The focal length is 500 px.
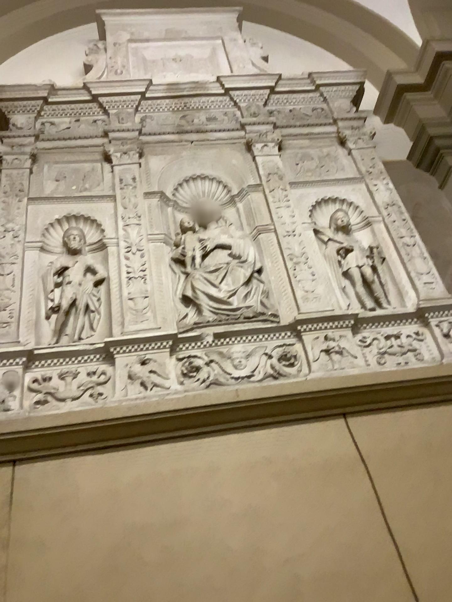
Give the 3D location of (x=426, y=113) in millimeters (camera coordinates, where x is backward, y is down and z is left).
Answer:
(-3180, -1182, -1260)

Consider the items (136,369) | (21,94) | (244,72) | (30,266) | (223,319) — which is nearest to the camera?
(136,369)

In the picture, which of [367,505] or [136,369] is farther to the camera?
[136,369]

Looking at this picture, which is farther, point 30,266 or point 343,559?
point 30,266

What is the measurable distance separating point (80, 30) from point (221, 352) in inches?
122

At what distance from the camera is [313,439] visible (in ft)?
6.07

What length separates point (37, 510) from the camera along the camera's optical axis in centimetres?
165

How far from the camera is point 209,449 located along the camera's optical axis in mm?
1803

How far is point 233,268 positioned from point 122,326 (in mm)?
589

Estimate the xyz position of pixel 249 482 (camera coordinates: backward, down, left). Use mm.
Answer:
(-1746, 635, -79)

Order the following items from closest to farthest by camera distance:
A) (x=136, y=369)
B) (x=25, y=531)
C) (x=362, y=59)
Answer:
1. (x=25, y=531)
2. (x=136, y=369)
3. (x=362, y=59)

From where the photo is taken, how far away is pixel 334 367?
2.04 meters

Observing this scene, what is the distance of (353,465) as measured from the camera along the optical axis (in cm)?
180

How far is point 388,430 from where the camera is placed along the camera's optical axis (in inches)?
74.4

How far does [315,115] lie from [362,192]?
0.68 metres

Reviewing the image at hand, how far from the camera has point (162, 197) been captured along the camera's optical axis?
267cm

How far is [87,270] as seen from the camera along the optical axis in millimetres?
2352

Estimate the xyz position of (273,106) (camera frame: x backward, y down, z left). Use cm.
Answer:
(-311, -120, -29)

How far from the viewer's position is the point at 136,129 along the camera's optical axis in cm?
295

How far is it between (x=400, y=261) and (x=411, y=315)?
335mm

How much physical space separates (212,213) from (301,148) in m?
0.77

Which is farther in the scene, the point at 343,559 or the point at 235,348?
the point at 235,348

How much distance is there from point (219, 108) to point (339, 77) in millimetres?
804
